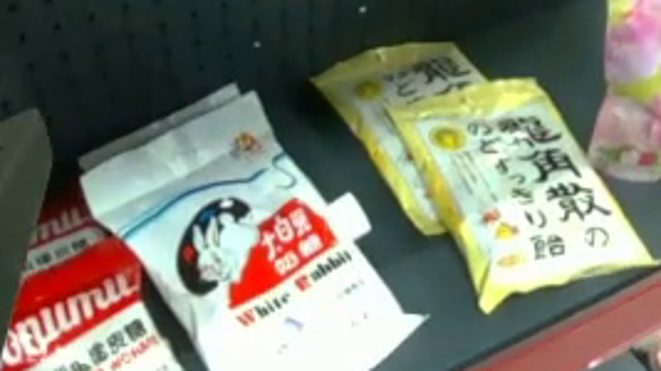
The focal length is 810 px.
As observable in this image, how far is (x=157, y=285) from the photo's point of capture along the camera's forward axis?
50.7cm

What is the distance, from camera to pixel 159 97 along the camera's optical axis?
24.14 inches

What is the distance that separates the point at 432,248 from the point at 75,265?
0.24 m

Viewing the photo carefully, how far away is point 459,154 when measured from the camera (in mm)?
591

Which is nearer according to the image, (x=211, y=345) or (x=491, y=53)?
(x=211, y=345)

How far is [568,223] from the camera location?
22.05 inches

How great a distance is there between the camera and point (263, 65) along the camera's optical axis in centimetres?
64.5

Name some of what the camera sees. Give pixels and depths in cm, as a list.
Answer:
- lower-shelf snack bags [516,179]: 58.1 cm

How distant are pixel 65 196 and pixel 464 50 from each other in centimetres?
36.0

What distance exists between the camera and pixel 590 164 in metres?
0.62

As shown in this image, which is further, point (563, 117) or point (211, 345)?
point (563, 117)

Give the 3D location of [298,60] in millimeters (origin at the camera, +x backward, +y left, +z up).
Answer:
(-659, 27, 102)

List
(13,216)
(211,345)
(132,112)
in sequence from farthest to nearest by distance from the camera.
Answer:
(132,112), (211,345), (13,216)

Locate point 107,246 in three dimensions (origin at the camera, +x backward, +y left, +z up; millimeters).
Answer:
(-512, 143, -39)

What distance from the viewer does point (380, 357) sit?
0.51 m

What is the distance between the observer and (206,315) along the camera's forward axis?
1.602 ft

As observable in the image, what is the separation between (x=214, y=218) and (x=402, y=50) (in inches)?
10.16

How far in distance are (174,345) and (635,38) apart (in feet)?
1.18
